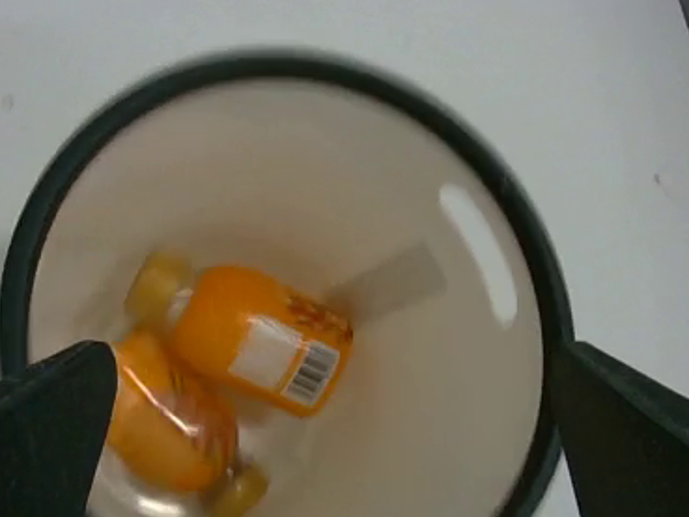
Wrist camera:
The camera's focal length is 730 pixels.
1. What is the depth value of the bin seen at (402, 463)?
30.6 cm
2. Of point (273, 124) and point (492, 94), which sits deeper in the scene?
Point (492, 94)
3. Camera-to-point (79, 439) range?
13.3 cm
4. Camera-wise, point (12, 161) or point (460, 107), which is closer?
Point (12, 161)
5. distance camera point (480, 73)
60.9 cm
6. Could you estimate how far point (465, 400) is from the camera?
29.7 cm
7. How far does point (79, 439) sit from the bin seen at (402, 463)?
19.6 cm
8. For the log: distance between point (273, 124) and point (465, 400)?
13.5 cm
